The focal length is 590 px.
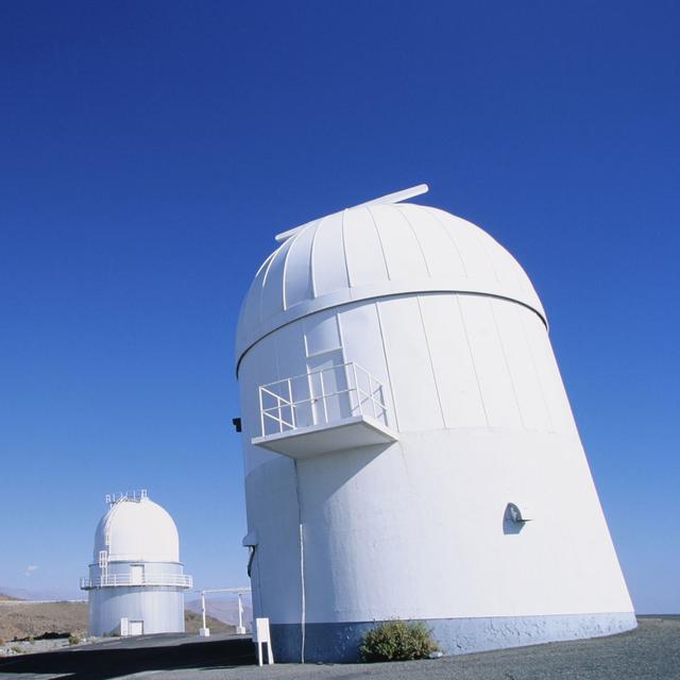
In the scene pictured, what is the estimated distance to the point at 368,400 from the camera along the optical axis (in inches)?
441

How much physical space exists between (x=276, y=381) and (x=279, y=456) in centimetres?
160

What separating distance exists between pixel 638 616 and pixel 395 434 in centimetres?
1180

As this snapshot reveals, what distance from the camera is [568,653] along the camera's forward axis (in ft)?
25.2

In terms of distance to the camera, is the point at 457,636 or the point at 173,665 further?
the point at 173,665

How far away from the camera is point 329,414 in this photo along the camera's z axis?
11.5 m

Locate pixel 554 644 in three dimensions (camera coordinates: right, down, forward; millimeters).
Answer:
(3354, 4769, 9281)

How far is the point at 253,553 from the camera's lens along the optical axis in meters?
12.4

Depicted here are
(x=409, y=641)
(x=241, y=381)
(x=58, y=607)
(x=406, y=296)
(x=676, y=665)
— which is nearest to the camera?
(x=676, y=665)

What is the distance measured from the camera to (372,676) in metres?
7.60

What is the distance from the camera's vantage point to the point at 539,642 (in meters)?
9.55

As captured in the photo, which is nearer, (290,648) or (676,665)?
(676,665)

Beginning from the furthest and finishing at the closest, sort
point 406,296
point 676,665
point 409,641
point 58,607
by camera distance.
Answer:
point 58,607 → point 406,296 → point 409,641 → point 676,665

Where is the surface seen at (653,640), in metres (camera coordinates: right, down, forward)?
(4.53, 4.33, 8.55)

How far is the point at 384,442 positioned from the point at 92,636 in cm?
2725

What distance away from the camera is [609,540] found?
11602 mm

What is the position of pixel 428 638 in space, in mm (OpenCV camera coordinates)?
(1421, 4775, 9492)

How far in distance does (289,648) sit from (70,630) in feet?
129

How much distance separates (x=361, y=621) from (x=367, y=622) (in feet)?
0.33

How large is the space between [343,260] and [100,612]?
27.9m

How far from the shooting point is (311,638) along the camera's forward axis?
10.5m

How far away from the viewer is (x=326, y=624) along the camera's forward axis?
409 inches

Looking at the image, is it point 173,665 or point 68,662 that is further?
point 68,662
